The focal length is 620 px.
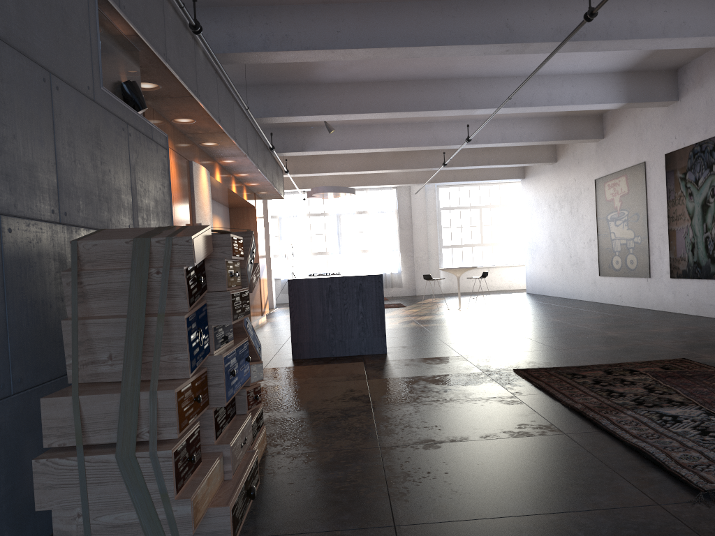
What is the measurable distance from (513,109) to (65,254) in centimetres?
835

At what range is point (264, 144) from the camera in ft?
35.7

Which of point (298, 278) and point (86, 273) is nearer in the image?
point (86, 273)

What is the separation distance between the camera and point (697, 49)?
905 cm

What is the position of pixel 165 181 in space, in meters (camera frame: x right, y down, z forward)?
(-1.62, -0.75, 4.61)

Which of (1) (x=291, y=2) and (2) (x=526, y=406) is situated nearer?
(2) (x=526, y=406)

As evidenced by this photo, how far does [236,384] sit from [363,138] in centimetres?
1022

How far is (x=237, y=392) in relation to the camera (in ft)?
9.95

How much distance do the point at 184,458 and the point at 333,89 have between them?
8271 mm

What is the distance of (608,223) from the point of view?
42.4 ft

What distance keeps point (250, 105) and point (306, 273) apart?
11.6m

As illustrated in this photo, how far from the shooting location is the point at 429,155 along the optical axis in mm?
15605

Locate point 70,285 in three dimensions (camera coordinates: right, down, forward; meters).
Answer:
(-1.20, 0.02, 2.38)

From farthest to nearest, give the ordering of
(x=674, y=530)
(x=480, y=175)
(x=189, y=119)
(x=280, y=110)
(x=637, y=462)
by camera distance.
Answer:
(x=480, y=175), (x=280, y=110), (x=189, y=119), (x=637, y=462), (x=674, y=530)

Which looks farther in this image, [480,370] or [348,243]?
[348,243]

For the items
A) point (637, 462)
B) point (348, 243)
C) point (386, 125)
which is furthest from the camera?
point (348, 243)

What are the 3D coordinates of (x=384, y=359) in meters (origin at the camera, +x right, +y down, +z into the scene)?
(0.01, 0.88, 7.03)

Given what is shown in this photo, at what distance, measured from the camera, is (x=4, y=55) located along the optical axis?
245 centimetres

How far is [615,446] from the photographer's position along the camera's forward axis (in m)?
3.38

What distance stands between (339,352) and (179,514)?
5.33 metres

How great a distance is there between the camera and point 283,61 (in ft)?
23.3

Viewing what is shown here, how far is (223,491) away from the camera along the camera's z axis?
2533 millimetres

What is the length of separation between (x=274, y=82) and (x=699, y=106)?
6517 mm
